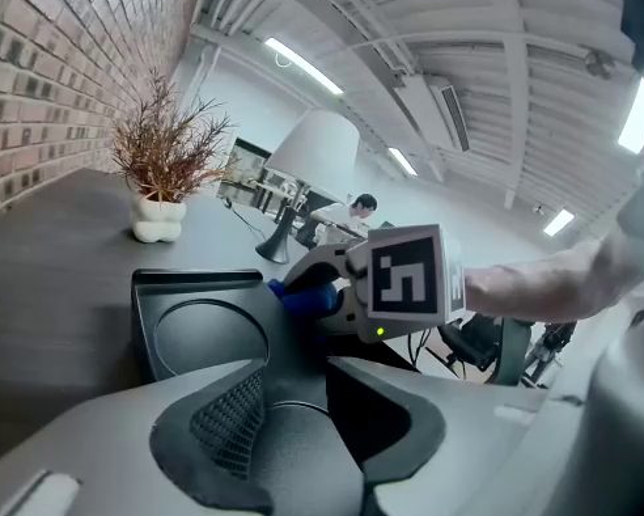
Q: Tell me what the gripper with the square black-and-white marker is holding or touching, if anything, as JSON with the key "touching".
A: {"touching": "a blue object"}
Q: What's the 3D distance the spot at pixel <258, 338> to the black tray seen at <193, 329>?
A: That's roughly 5 cm.
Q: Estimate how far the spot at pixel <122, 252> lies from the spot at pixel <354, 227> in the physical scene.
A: I get 185 cm.
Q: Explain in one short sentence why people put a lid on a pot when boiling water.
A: A lid traps heat, so the water boils faster.
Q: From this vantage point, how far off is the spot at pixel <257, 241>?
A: About 54 cm.
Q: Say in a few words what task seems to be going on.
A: Handling a blue item at a black tray
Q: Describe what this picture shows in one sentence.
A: A wide-angle view from a gripper shows a black tray on a dark table, another hand-held gripper with a square black-and-white marker, a lamp, a potted plant and a person in the background.
